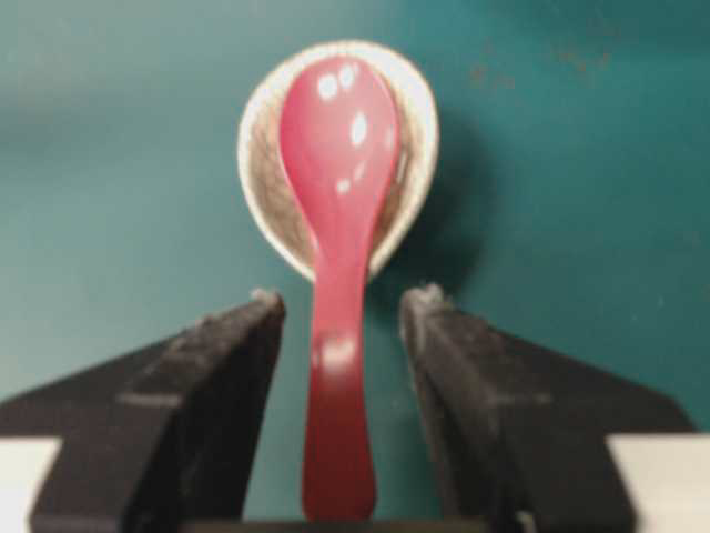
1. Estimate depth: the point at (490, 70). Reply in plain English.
Along the camera's viewing axis, the point at (490, 70) is 0.25 m out.
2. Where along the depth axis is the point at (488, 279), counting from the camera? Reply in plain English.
The z-distance from the camera to the point at (488, 279) is 0.21 m.
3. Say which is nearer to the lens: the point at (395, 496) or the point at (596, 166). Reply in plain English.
Weighing the point at (395, 496) against the point at (596, 166) for camera distance, the nearer is the point at (395, 496).
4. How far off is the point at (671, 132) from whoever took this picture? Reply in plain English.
In this image, the depth of the point at (671, 132) is roughly 0.22 m.
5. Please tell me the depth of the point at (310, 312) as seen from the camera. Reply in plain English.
Looking through the camera, the point at (310, 312) is about 0.21 m away.
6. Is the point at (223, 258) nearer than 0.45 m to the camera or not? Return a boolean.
true
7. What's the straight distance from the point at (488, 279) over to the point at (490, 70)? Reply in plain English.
The point at (488, 279) and the point at (490, 70) sit about 0.08 m from each other.
